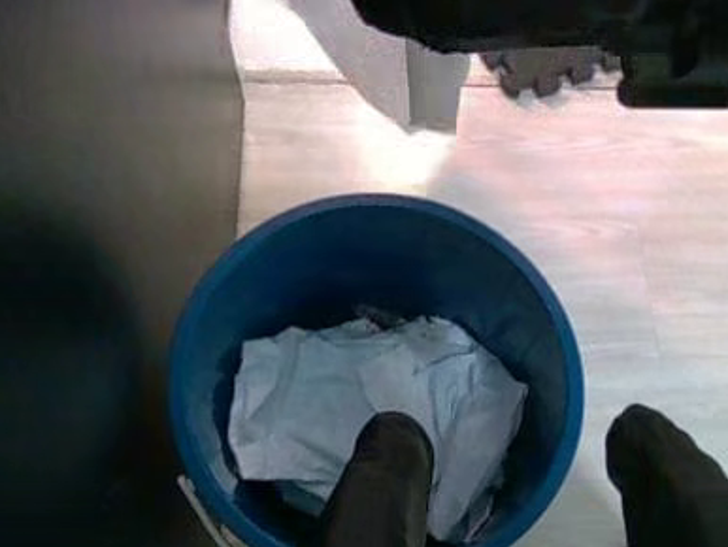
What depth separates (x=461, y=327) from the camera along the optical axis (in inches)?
26.12

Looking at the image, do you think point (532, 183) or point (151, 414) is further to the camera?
point (532, 183)

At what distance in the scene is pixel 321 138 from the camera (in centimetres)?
87.7

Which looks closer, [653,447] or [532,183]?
[653,447]

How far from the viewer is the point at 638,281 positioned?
2.615 ft

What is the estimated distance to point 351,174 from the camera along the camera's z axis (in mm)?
857

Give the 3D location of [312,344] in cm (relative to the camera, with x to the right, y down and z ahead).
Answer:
(-4.1, 5.8, 63.7)

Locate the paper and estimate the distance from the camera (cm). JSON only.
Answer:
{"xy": [306, 412], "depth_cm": 60.7}

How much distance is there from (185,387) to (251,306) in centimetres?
10.3

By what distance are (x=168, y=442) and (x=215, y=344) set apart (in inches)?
2.88

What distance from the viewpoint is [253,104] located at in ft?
2.944

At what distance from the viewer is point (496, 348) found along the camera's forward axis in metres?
0.643

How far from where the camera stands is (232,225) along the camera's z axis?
0.791 metres

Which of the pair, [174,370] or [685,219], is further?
[685,219]

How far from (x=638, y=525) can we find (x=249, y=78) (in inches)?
34.53

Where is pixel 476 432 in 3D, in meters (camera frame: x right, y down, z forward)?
(0.092, 0.131, 0.620)

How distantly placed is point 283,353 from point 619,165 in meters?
0.476

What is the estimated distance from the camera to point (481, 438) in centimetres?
61.5
